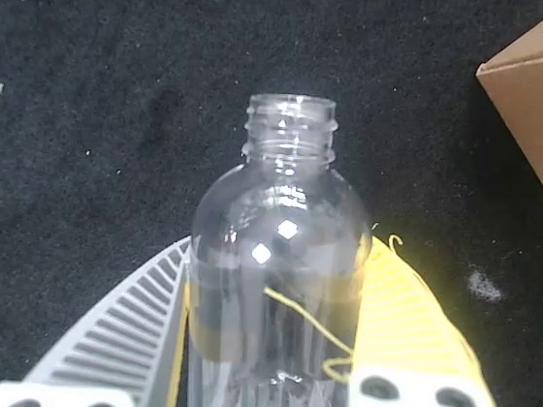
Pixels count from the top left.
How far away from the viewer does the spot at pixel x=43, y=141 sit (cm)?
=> The estimated depth of the spot at pixel x=43, y=141 from the camera is 14.2 centimetres.
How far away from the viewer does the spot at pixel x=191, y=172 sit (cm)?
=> The estimated depth of the spot at pixel x=191, y=172 from the camera is 14.7 centimetres.
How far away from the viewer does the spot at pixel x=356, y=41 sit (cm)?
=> The estimated depth of the spot at pixel x=356, y=41 from the camera is 14.4 centimetres.
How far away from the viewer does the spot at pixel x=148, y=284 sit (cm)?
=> The estimated depth of the spot at pixel x=148, y=284 from the camera is 10.5 centimetres.
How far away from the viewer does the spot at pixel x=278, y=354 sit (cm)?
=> The estimated depth of the spot at pixel x=278, y=354 from the camera is 9.8 centimetres.
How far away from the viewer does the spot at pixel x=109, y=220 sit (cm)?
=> The estimated depth of the spot at pixel x=109, y=220 from the camera is 14.7 centimetres.
